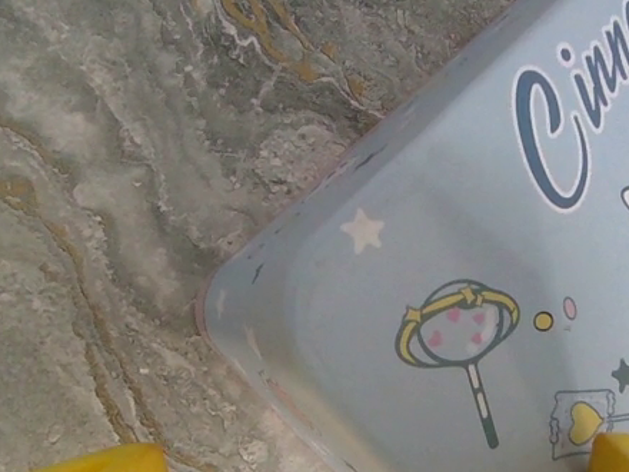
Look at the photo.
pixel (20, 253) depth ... 0.128 metres
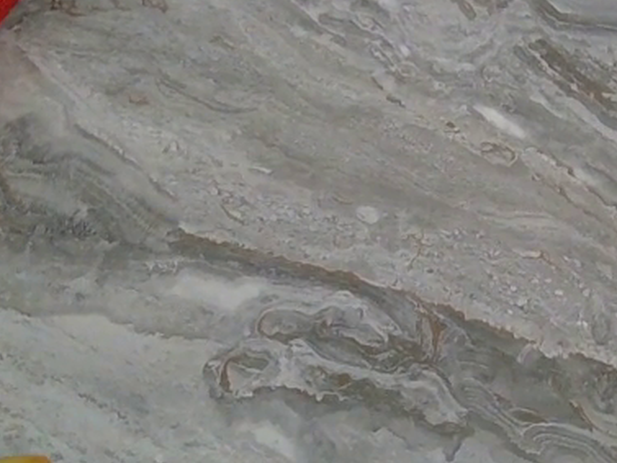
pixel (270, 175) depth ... 0.304 metres
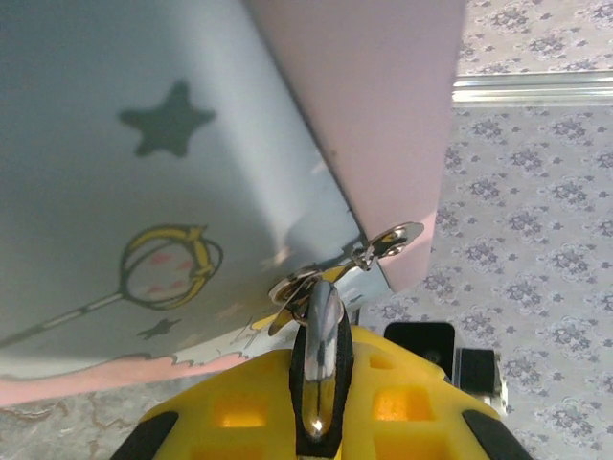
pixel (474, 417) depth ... 0.061 metres
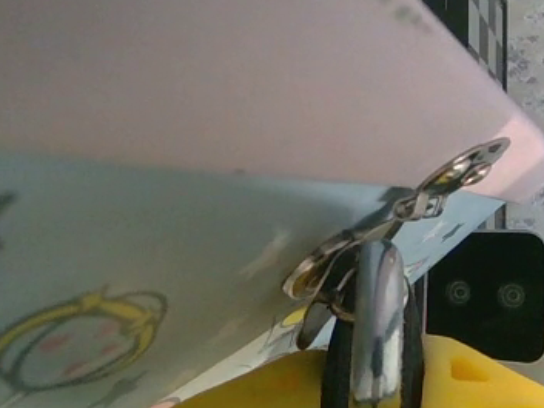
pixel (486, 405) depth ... 0.071 metres
